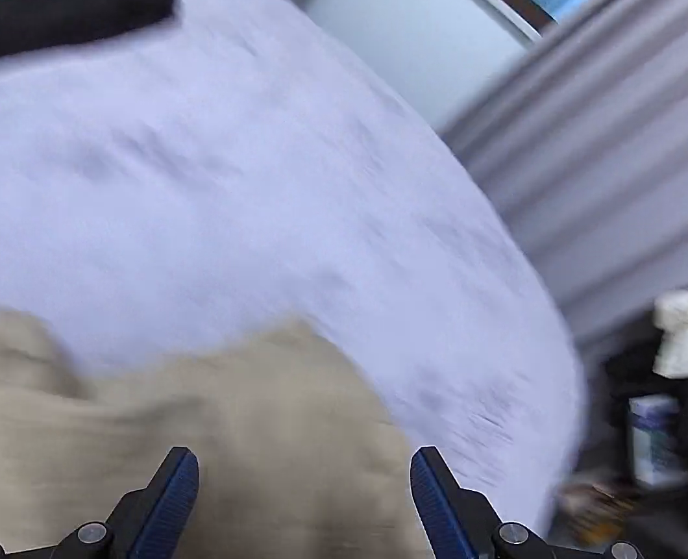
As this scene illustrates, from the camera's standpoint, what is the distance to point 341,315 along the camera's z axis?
387 mm

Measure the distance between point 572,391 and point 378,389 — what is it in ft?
1.422

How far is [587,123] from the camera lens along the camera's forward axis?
84.3 centimetres

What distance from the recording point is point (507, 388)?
1.546 ft

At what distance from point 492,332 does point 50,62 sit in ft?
2.285

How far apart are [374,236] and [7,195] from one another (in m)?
0.400

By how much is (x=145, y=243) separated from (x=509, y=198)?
1.000m

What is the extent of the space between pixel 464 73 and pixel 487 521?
4.179 feet

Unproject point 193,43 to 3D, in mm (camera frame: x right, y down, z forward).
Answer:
(-222, -389, 528)

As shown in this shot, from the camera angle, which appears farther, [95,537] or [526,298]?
[526,298]

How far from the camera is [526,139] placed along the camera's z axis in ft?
3.183

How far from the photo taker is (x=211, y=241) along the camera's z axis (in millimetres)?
354

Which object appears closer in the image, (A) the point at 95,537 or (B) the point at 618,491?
(A) the point at 95,537

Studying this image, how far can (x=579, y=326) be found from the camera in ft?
3.309

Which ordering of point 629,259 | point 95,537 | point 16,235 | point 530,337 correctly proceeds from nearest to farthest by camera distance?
1. point 95,537
2. point 16,235
3. point 530,337
4. point 629,259

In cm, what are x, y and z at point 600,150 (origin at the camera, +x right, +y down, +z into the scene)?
(65.8, -35.9, 84.3)

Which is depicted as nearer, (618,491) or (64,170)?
(64,170)

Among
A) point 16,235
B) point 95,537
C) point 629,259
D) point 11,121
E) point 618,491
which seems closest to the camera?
point 95,537

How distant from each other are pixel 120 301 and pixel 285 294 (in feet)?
0.487

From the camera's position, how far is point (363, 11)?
4.025ft

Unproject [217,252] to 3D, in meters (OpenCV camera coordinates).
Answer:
(-0.114, -0.027, 0.352)

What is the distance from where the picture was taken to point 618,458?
2.668 ft

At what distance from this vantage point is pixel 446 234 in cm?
57.4
